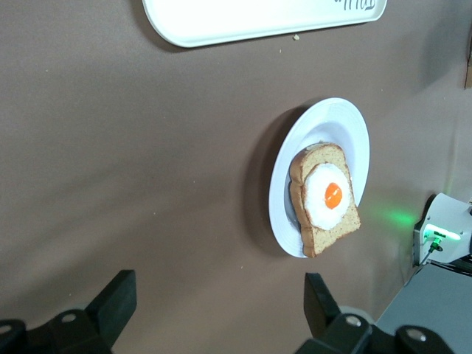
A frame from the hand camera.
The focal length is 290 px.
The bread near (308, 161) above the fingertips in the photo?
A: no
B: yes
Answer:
B
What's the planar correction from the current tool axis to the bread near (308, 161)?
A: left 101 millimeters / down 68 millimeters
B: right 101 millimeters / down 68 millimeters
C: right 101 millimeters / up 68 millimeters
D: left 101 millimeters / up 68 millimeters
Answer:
C
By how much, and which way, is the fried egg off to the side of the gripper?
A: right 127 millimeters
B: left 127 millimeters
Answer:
A
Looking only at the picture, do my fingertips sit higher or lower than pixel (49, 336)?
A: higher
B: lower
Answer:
A
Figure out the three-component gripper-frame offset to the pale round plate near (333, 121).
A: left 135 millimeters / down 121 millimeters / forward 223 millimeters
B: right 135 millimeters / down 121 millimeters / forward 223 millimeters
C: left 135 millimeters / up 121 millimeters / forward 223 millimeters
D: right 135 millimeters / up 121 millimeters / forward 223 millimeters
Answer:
D
